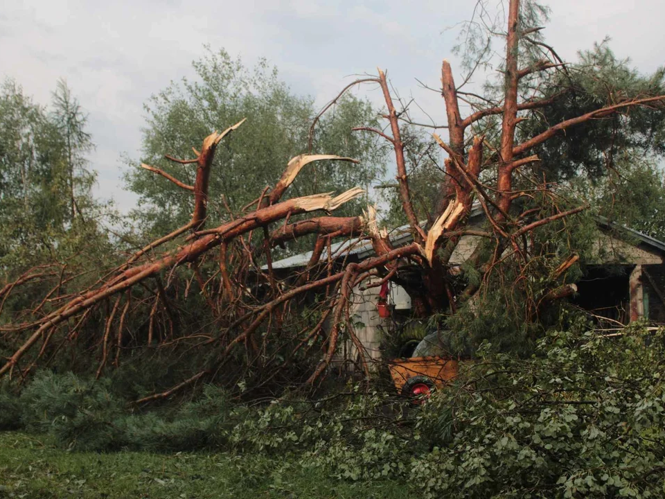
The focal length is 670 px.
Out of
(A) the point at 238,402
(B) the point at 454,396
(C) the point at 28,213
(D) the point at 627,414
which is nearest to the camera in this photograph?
(D) the point at 627,414

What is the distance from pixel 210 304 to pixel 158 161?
1666 cm

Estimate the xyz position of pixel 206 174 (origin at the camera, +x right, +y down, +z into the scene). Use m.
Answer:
(-1.47, -0.87, 7.76)

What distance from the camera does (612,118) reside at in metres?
10.0

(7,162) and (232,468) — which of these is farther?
(7,162)

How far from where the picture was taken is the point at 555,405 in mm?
3920

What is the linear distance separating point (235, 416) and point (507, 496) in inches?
115

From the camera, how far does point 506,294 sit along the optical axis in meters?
6.79

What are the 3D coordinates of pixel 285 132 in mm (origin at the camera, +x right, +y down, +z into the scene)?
(-1443, -3604, 20615)

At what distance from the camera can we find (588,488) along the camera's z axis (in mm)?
3484

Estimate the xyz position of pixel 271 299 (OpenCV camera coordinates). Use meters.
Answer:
(-0.70, 0.57, 7.67)

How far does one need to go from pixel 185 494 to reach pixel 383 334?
498 centimetres

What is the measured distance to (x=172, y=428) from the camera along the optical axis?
231 inches

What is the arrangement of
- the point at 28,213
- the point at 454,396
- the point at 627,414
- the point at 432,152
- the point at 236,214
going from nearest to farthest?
the point at 627,414 < the point at 454,396 < the point at 236,214 < the point at 432,152 < the point at 28,213

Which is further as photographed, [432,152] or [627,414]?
[432,152]

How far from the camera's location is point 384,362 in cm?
636

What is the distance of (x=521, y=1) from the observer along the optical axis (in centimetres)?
960

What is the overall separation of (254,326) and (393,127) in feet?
14.2

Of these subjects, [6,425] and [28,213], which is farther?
[28,213]

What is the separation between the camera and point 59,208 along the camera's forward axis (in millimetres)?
20741

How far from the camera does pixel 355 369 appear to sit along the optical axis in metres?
6.66

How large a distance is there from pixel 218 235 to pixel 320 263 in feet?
4.24

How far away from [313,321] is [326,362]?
0.93m
